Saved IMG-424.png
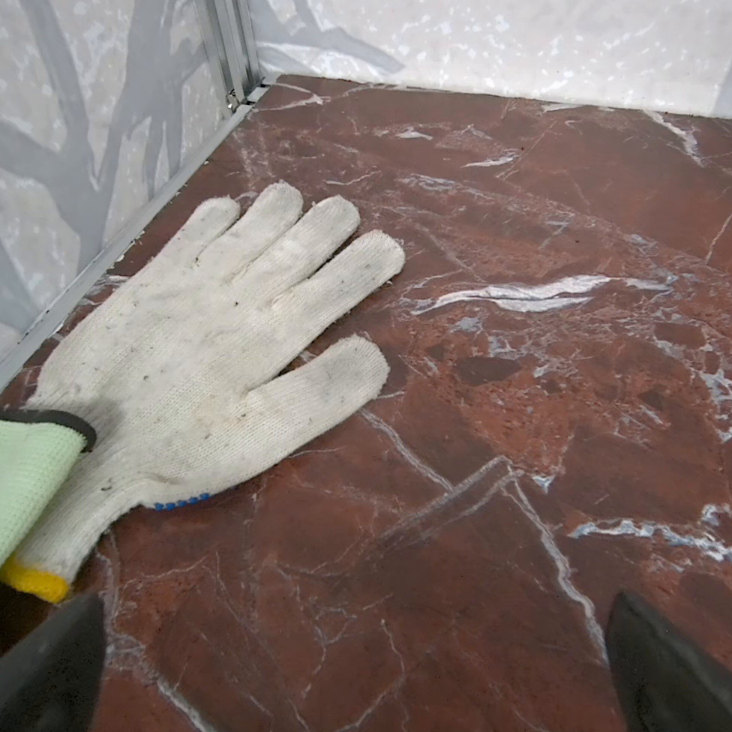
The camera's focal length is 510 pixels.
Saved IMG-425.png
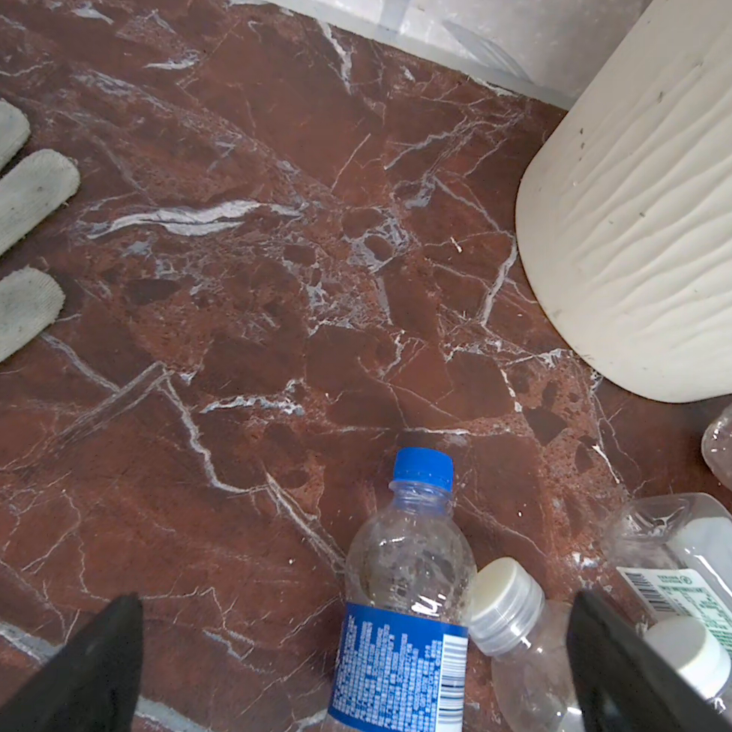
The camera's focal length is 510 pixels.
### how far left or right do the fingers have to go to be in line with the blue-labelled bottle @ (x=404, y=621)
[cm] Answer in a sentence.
Compared with the fingertips, the blue-labelled bottle @ (x=404, y=621) sits off to the side by 2.3 centimetres right.

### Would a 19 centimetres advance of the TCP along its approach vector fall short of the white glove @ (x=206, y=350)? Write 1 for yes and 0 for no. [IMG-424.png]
0

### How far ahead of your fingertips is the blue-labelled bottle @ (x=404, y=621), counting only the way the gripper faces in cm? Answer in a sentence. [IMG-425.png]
The gripper's remaining advance to be level with the blue-labelled bottle @ (x=404, y=621) is 7.7 centimetres.

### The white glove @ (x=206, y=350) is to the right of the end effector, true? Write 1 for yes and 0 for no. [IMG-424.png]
0

